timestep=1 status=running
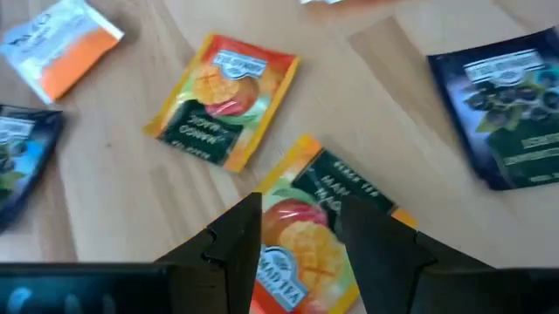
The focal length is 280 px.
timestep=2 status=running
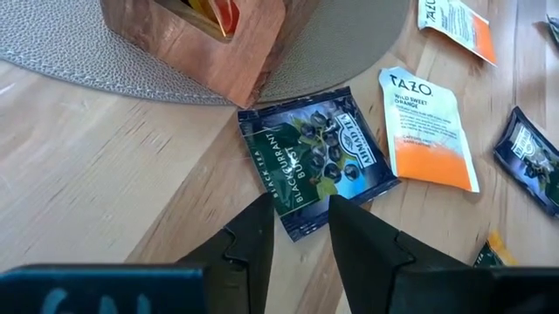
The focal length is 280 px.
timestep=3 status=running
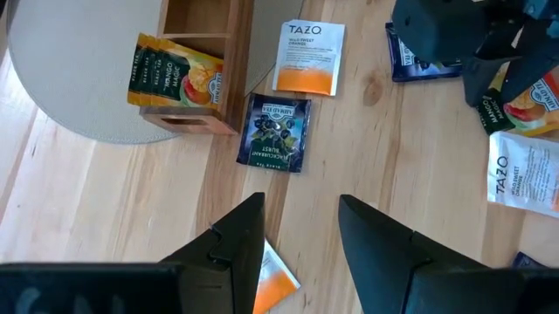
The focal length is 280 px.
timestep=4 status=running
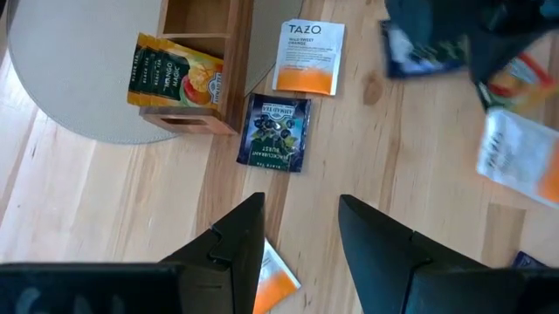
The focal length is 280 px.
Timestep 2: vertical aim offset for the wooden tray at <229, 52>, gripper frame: 57 mm up
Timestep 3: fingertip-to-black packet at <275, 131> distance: 188 mm
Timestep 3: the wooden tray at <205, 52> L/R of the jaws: Left
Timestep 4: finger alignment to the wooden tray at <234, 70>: 57 mm to the left / 43 mm up
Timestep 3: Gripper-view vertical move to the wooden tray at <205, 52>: Up
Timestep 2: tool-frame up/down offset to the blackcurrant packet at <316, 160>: 5 mm up
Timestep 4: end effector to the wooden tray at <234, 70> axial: 192 mm
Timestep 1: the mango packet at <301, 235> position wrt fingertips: 2 mm to the left / 21 mm down / 12 mm forward
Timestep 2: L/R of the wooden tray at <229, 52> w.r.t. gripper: Left
